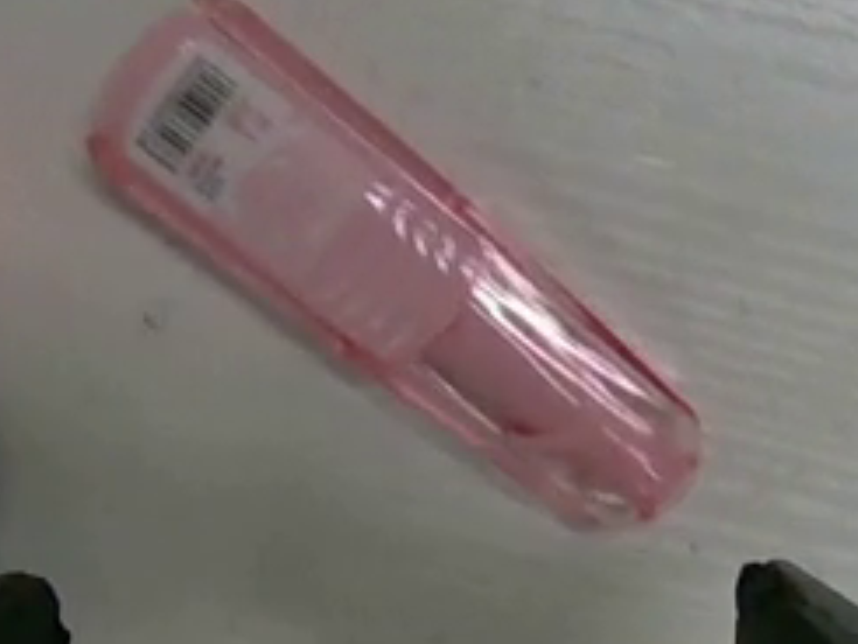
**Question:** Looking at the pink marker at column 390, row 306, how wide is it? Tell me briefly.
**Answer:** It's about 2.6 centimetres across.

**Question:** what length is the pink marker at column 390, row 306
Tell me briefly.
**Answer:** 8.8 centimetres end to end.

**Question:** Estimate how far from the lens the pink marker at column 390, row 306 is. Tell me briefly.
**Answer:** About 17.1 centimetres from the camera.

